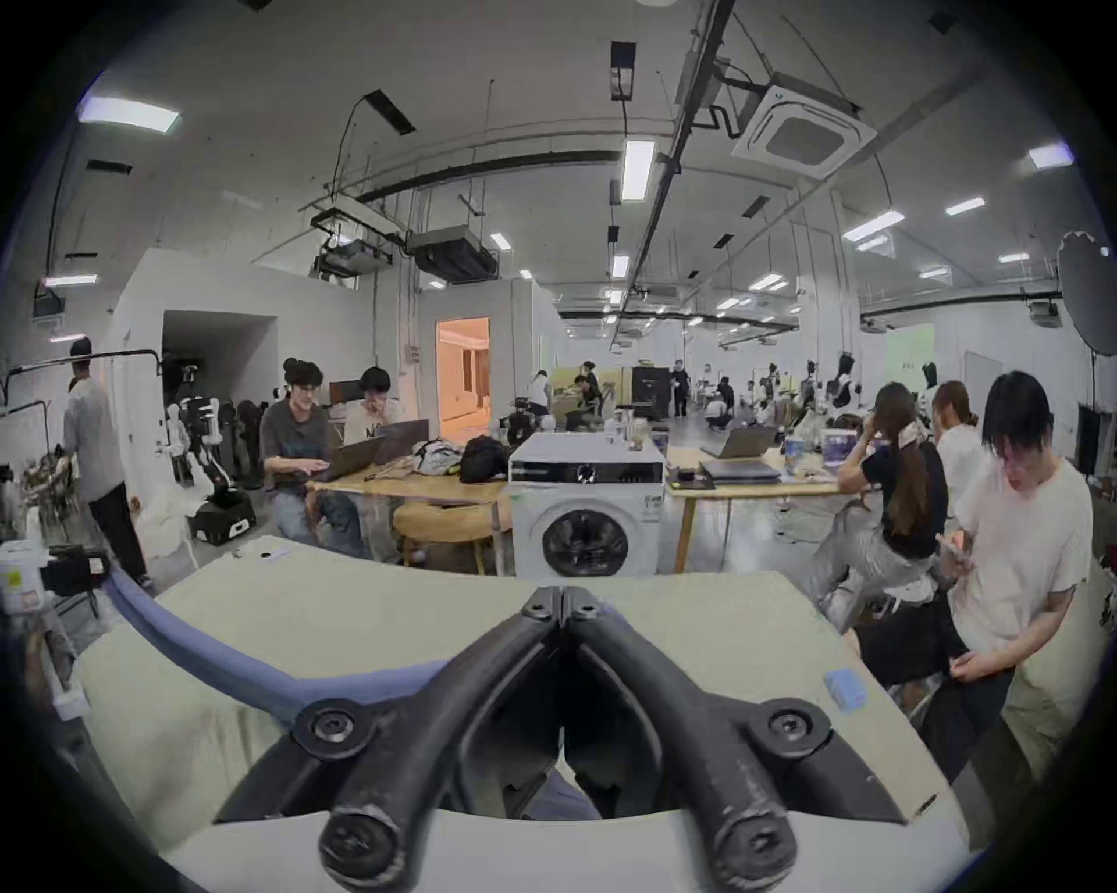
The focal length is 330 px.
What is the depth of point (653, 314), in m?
7.387
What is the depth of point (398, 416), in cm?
214.9
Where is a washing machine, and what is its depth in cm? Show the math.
Position in the image: (587, 497)
Edges: (511, 507), (660, 509)
Size in the image = sqrt((660 - 511)**2 + (509 - 507)**2) = 149 px
Physical size ~ 57.1 cm
Distance from the camera = focal length * physical size / size in the image = 330 * 57.1 / 149 = 126.5 cm
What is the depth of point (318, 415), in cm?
160.7
